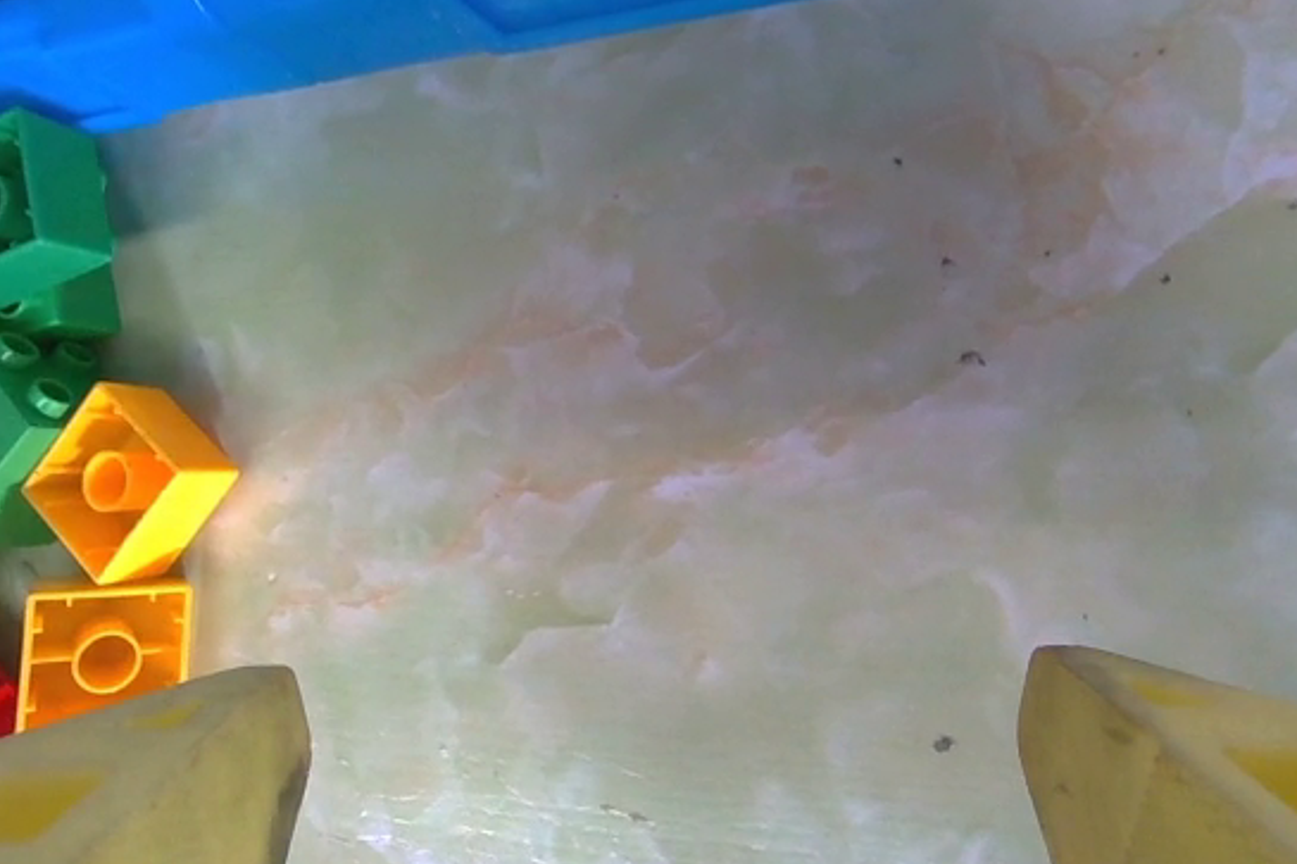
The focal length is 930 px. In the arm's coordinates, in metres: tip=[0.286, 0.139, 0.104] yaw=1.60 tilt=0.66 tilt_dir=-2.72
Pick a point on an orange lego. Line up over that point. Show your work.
Orange lego: pixel (132, 479)
Where the gripper would land: (797, 598)
Error right in the picture ≈ -0.140 m
Error up in the picture ≈ 0.026 m
Picture right, in the arm's axes = (cos(yaw), sin(yaw)) = (cos(1.60), sin(1.60)) = (-0.029, 1.000)
Picture up, in the arm's axes = (-sin(yaw), cos(yaw)) = (-1.000, -0.029)
Move = error right * picture right + error up * picture up = -0.140 * (-0.029, 1.000) + 0.026 * (-1.000, -0.029) = (-0.022, -0.141) m
New position = tip + move = (0.286, 0.139) + (-0.022, -0.141) = (0.264, -0.002) m
Length of the move = sqrt((-0.022)^2 + (-0.141)^2) = 0.143 m
Lined up already (within 0.02 m)? 0.143 >= 0.02, so no
